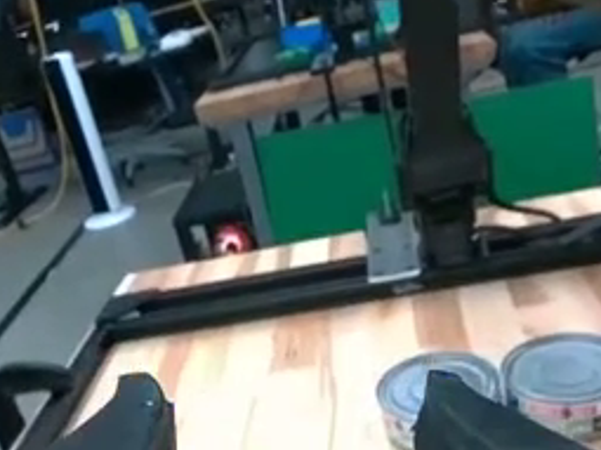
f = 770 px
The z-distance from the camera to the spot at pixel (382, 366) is 0.65m.
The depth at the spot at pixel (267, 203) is 2.09m.
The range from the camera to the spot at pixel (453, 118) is 0.67m.
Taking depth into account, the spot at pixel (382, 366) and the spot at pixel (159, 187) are 4.02m apart.
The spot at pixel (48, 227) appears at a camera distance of 4.33m.
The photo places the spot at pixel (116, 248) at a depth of 3.71m.
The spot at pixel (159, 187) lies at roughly 4.55m from the camera.
